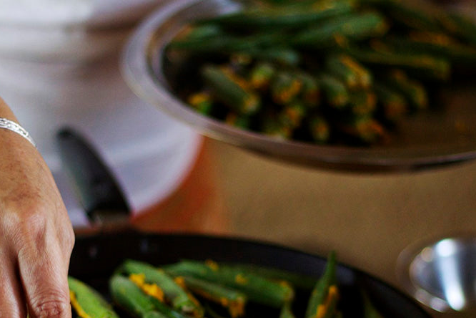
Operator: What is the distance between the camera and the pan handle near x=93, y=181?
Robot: 92.2 cm
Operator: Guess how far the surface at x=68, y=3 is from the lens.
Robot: 101.3 cm
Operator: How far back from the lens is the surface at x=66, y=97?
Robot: 107.9 cm
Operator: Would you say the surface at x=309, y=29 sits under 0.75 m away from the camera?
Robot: no
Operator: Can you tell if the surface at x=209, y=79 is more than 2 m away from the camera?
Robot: no
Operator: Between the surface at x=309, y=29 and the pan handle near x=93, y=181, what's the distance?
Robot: 32.6 cm
